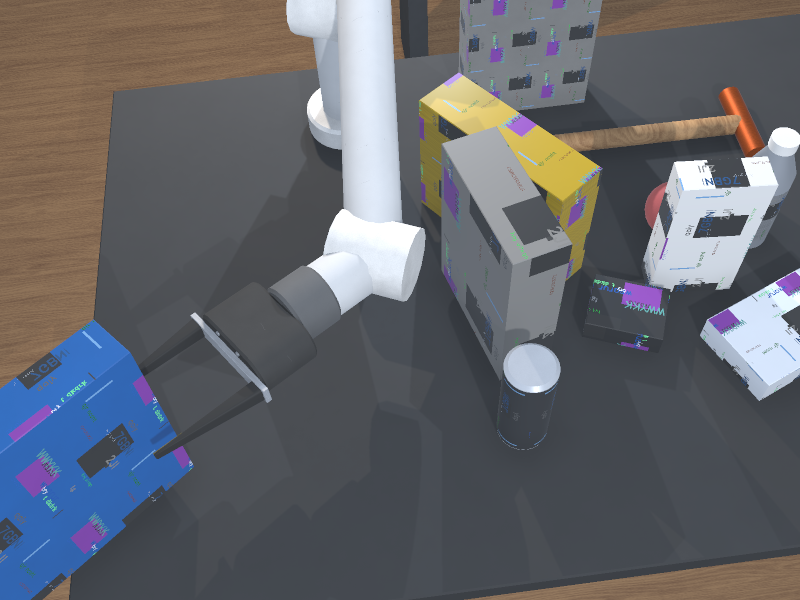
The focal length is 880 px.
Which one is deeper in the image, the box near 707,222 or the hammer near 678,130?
The hammer
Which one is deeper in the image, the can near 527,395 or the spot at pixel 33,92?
The spot at pixel 33,92
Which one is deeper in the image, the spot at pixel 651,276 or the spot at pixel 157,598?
The spot at pixel 651,276
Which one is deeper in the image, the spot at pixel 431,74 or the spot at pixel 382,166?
The spot at pixel 431,74
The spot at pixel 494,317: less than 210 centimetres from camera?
Yes
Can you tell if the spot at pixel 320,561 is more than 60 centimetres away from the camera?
Yes
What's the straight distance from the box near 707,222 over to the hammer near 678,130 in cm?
26.0 centimetres
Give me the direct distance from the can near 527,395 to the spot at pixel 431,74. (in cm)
59.2 centimetres
